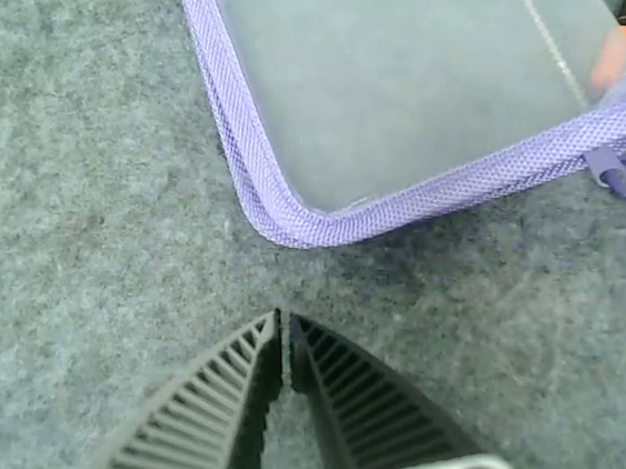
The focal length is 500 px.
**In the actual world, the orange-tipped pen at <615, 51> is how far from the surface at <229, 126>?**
From the orange-tipped pen at <615, 51> to the surface at <229, 126> it is 13.8cm.

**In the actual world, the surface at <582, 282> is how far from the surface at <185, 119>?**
From the surface at <582, 282> to the surface at <185, 119> it is 14.1cm.

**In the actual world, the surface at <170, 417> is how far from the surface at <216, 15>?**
From the surface at <170, 417> to the surface at <216, 15> it is 12.9cm.

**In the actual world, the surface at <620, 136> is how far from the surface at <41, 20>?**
From the surface at <620, 136> to the surface at <41, 20> it is 19.1cm.

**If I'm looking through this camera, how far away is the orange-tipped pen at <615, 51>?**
From where the picture was taken, the orange-tipped pen at <615, 51> is about 17.8cm away.

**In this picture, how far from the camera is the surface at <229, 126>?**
The surface at <229, 126> lies at roughly 16.0cm from the camera.

